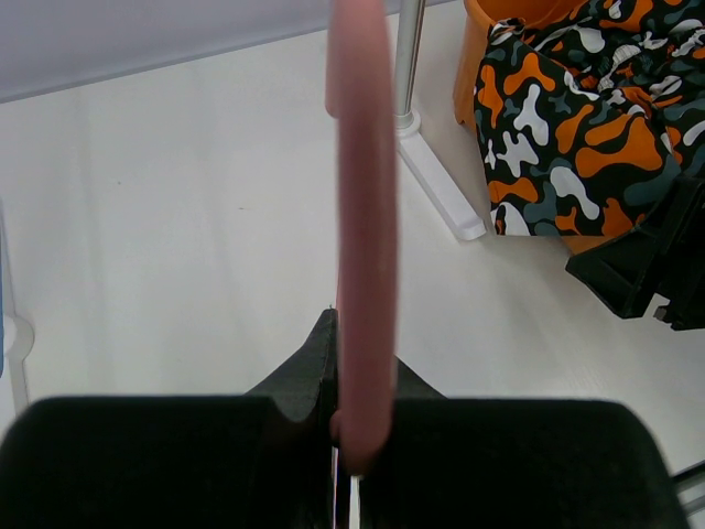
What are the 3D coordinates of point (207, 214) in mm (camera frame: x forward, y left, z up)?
(517, 177, 65)

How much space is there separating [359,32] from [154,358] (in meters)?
0.454

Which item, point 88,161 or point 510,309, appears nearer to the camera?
point 510,309

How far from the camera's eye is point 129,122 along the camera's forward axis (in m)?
0.574

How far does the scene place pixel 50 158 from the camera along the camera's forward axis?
1.797 feet

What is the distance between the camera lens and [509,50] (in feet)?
1.347

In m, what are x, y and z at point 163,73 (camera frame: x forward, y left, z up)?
(0.615, 0.275, 0.282)

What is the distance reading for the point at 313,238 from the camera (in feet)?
1.661

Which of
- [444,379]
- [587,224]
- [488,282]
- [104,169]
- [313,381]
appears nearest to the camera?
[313,381]

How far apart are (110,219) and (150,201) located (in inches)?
1.98

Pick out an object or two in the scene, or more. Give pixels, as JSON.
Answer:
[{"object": "thin pink wire hanger", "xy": [364, 220]}]

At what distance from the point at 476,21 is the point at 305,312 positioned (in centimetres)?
35.1

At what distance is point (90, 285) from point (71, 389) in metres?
0.113

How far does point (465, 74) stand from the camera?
509 millimetres

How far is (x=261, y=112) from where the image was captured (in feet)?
1.924

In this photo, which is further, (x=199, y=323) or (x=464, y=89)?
(x=464, y=89)

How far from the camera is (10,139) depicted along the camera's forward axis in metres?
0.559

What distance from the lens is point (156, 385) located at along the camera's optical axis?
17.05 inches
